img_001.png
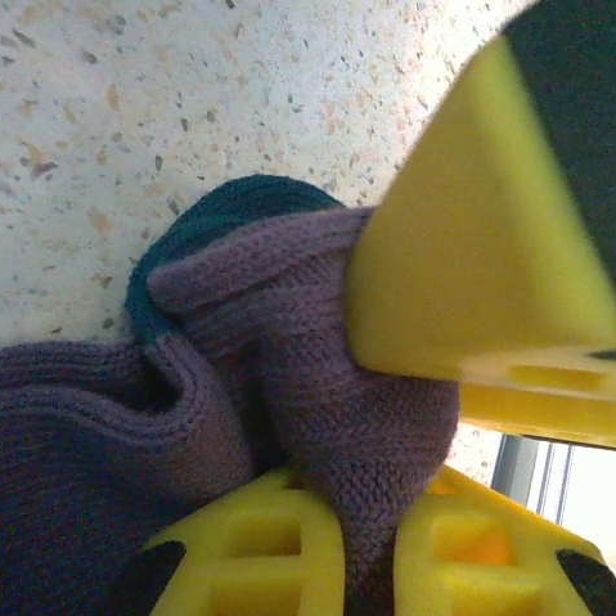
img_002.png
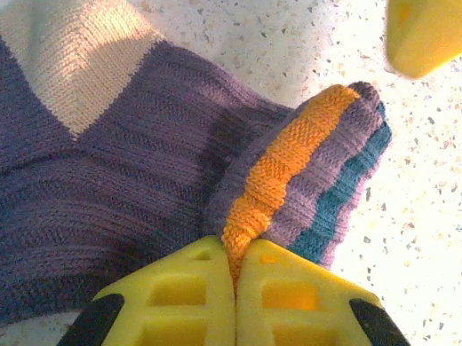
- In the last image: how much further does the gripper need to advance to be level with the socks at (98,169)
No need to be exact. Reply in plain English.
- The forward distance from the fingertips along the gripper's pointing direction to the socks at (98,169) is 0.01m.
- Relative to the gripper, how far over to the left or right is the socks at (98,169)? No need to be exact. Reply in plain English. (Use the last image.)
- Lining my fingers up with the socks at (98,169) takes a sideways move of 0.04m left.
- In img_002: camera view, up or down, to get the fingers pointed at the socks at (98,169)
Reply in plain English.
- To point right at the socks at (98,169), the image-frame shift for the gripper is up.
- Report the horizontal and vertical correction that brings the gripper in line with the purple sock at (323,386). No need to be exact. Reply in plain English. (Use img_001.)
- For a straight-on approach to the purple sock at (323,386), shift the end effector 0.01m left and 0.03m up.
